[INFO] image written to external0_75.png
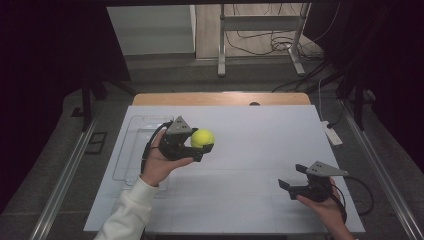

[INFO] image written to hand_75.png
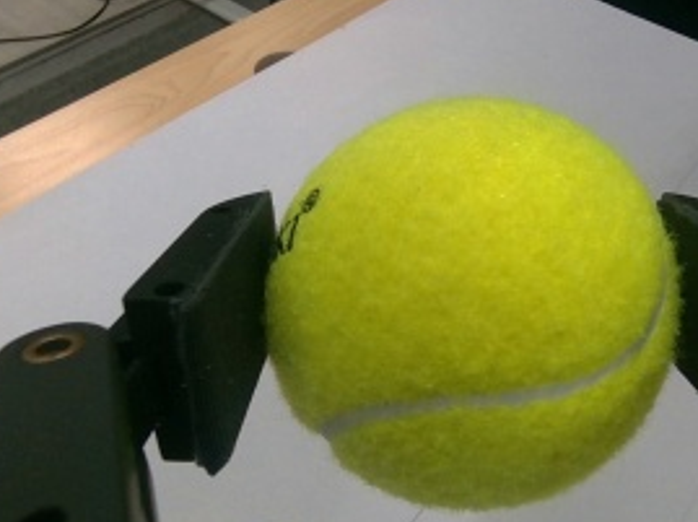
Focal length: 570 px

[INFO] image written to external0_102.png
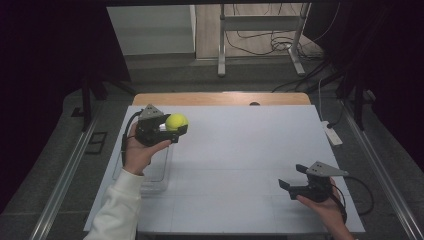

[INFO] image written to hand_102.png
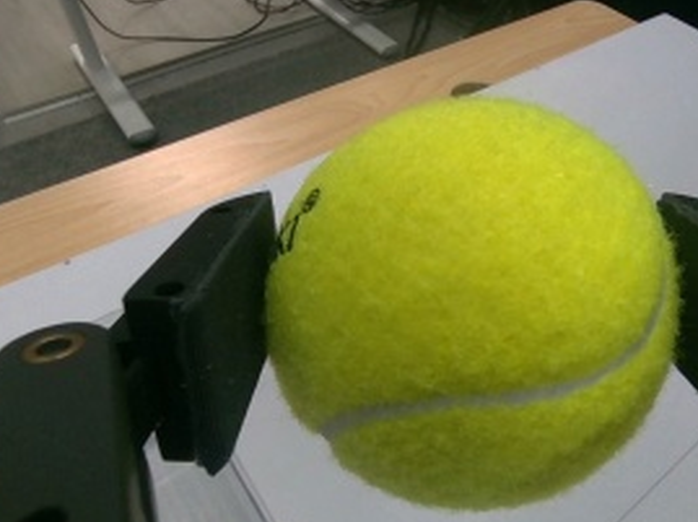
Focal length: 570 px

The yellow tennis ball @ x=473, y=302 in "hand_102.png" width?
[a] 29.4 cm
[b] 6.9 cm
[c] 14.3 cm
b

